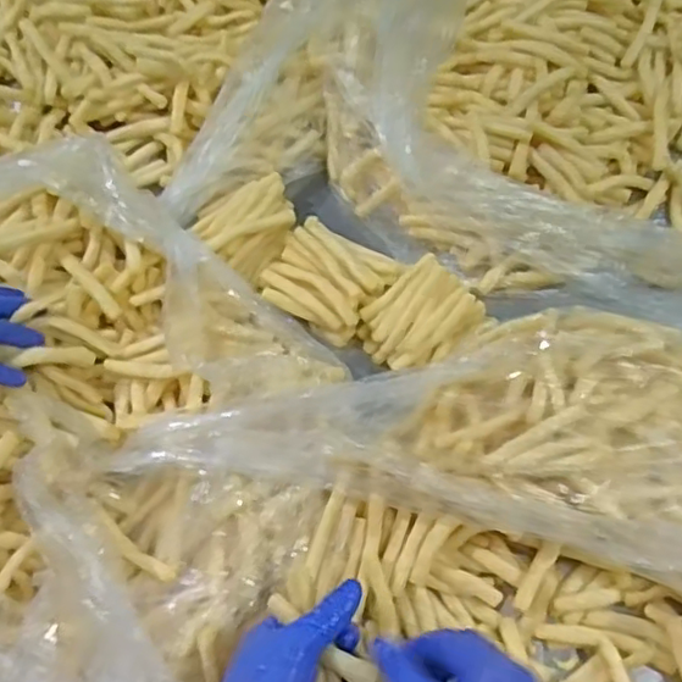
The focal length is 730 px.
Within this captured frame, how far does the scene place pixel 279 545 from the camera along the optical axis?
582 millimetres

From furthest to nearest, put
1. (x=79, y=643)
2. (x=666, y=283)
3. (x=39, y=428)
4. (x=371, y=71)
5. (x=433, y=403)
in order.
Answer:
1. (x=371, y=71)
2. (x=666, y=283)
3. (x=433, y=403)
4. (x=39, y=428)
5. (x=79, y=643)

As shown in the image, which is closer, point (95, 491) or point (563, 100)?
point (95, 491)

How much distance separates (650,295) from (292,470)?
0.40 m

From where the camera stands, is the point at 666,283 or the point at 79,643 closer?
the point at 79,643

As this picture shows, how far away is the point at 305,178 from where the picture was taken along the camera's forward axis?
806 mm

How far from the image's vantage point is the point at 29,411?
1.934 feet

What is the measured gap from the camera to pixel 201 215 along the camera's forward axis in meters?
0.75

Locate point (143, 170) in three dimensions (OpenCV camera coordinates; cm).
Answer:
(-21.3, -18.4, 78.1)

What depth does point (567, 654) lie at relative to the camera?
586 mm

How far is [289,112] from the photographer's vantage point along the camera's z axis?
2.564 feet

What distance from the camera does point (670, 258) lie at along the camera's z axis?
2.314 ft

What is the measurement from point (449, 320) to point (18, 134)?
0.51m

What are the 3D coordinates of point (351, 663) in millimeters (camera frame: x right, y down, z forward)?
(7, 212, 480)

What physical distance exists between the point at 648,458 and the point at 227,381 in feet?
1.15

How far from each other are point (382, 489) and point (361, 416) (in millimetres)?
65

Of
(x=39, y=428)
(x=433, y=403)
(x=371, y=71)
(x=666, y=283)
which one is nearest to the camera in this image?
(x=39, y=428)

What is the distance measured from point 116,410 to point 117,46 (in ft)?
1.37

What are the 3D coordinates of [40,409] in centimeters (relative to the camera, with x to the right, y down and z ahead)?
(-24.7, 5.6, 59.7)

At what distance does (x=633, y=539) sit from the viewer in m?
0.55

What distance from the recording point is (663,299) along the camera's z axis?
714mm

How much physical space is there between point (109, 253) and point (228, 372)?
0.661 ft
